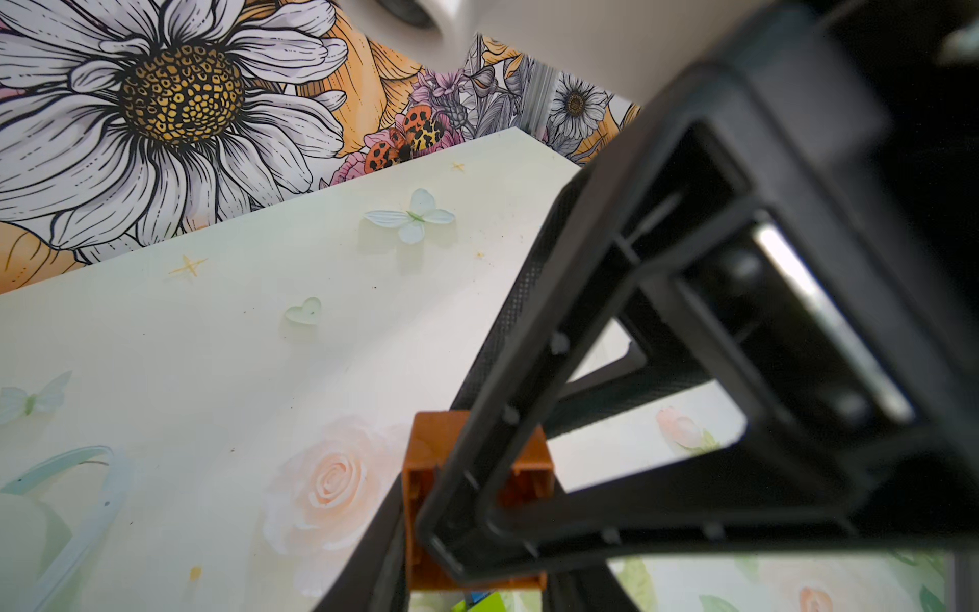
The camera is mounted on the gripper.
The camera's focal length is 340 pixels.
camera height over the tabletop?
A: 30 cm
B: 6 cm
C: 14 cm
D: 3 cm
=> A
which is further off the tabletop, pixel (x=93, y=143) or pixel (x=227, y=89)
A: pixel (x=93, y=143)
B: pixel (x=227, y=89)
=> B
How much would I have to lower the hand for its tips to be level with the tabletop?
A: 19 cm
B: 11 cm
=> A
